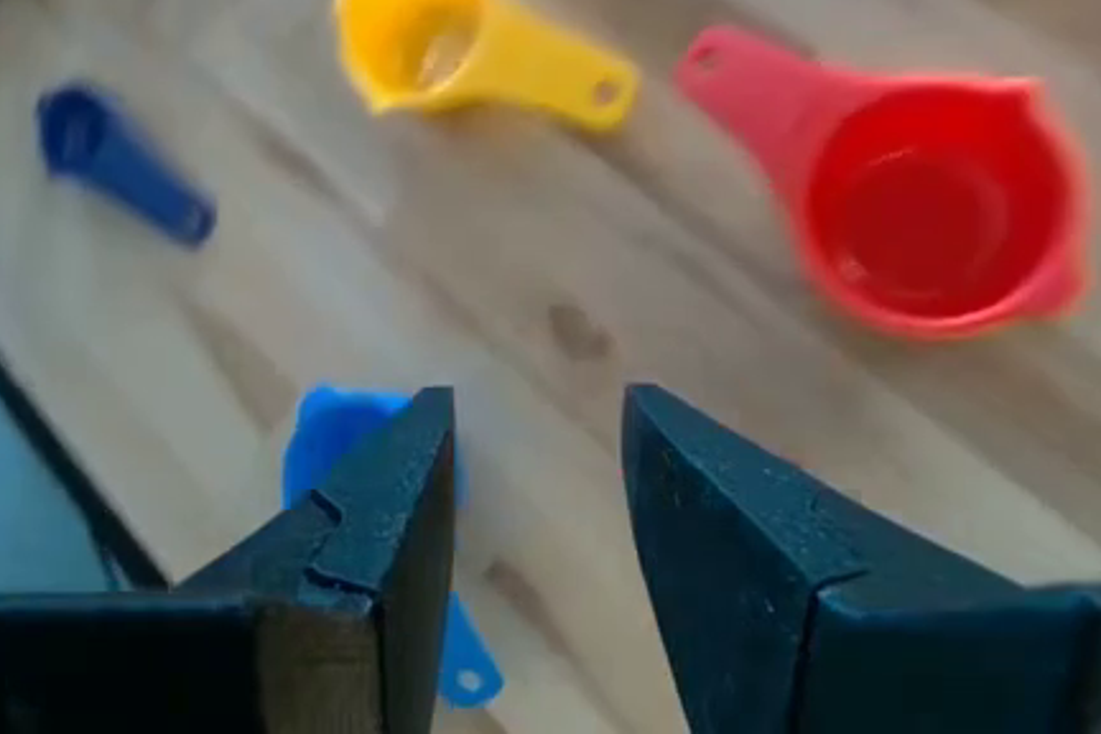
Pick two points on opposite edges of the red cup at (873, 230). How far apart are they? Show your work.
Real size ≈ 8.0 cm
Edge pixels: (859, 318), (900, 74)
Apparent size = √((900 - 859)² + (318 - 74)²) = 247 px
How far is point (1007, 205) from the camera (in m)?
0.29
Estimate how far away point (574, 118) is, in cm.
33.9
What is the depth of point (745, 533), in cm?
7.0
